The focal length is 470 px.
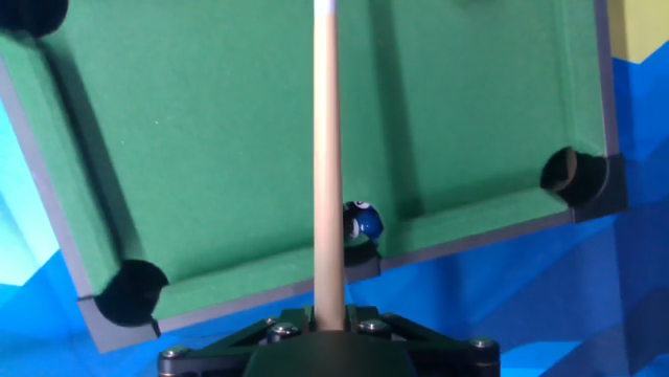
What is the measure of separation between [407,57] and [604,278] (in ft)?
0.89

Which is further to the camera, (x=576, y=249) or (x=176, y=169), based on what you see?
(x=576, y=249)

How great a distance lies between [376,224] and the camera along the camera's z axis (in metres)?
0.33

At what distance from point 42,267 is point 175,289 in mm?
129

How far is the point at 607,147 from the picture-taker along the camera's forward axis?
304 mm

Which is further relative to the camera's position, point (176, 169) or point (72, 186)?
point (176, 169)

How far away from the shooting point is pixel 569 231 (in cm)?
39.3

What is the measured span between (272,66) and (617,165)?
230mm

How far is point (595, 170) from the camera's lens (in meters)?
0.32

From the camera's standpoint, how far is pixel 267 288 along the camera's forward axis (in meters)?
0.30

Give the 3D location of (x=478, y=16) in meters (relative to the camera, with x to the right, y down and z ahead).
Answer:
(0.086, -0.103, 0.291)

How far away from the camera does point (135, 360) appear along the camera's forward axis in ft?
1.24

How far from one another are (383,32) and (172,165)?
15.3cm

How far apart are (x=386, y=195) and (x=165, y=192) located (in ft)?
0.46

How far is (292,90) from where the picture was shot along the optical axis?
0.29m

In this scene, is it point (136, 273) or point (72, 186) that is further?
point (136, 273)

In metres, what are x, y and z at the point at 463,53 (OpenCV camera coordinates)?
(0.079, -0.081, 0.295)

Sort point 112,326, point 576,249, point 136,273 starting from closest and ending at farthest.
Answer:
point 112,326 → point 136,273 → point 576,249

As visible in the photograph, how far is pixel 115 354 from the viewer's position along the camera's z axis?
1.224ft

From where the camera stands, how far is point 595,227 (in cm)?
39.5

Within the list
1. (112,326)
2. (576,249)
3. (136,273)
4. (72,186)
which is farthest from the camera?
(576,249)

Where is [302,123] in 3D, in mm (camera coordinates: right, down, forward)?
(-22, -38, 295)

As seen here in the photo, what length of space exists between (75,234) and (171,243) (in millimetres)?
55
